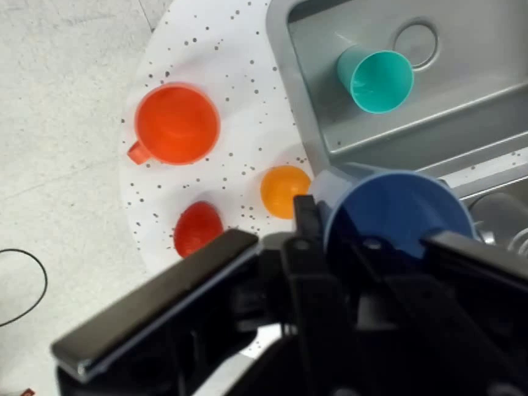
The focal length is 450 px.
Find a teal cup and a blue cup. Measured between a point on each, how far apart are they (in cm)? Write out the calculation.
Teal cup: pixel (382, 81), depth ≈ 36.4 cm
Blue cup: pixel (404, 201), depth ≈ 18.0 cm
Gap across the image ≈ 9.9 cm
Depth gap = 36.4 - 18.0 = 18.4 cm
Total distance = sqrt(gap across the image^2 + depth gap^2) = sqrt(9.9^2 + 18.4^2) = 20.9 cm
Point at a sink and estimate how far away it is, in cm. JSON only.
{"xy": [483, 22], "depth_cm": 39.4}
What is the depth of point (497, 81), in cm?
40.7
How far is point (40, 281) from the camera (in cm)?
104.3
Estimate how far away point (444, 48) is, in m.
0.40
